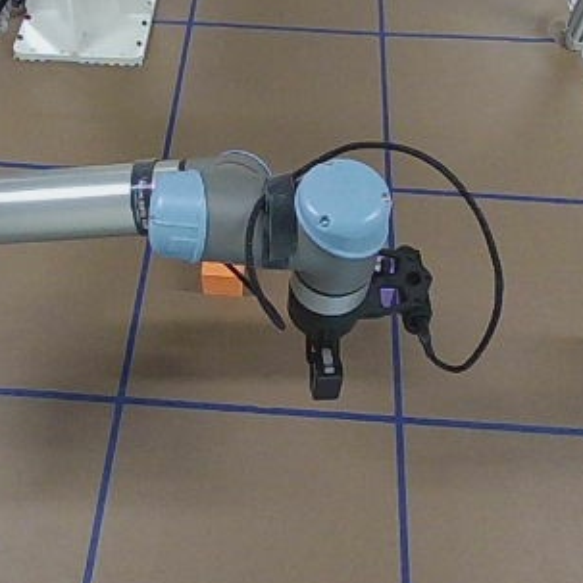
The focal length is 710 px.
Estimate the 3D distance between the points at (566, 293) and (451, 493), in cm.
37.6
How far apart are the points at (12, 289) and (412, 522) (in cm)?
68.0
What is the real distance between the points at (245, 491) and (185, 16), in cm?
95.7
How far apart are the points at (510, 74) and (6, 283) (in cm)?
101.0
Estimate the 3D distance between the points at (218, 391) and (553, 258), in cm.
58.1
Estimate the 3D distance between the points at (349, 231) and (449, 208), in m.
0.725
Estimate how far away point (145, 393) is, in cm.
102.7
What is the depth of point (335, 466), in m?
0.965
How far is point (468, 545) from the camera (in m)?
0.911
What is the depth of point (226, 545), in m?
0.912
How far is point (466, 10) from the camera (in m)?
1.505
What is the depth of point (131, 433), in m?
0.993
